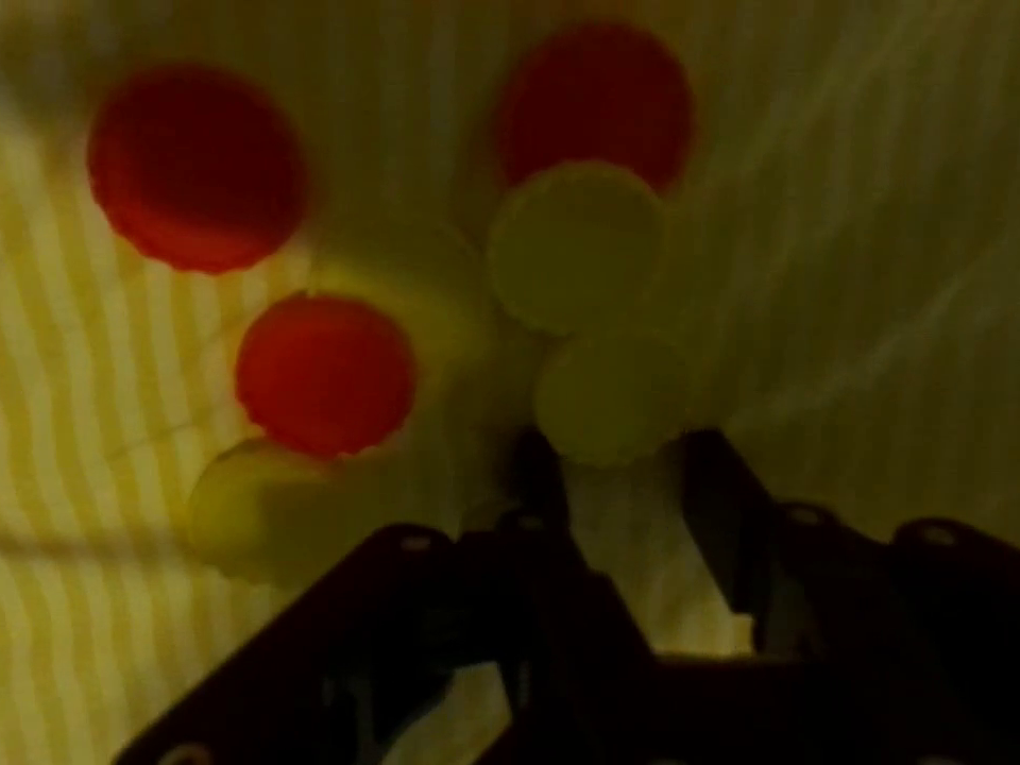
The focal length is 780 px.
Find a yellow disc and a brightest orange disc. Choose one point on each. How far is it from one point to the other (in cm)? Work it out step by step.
Yellow disc: pixel (610, 394), depth: about 14.2 cm
Brightest orange disc: pixel (326, 374), depth: about 13.3 cm
Difference in the image plane: about 5.0 cm
Depth difference = 14.2 - 13.3 = 0.9 cm
Distance = sqrt(difference in the image plane^2 + depth difference^2) = sqrt(5.0^2 + 0.9^2) = 5.1 cm
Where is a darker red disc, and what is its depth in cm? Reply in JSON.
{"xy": [196, 168], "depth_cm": 11.7}
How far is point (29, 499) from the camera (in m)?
0.14
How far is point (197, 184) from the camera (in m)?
0.12
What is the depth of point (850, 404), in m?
0.15
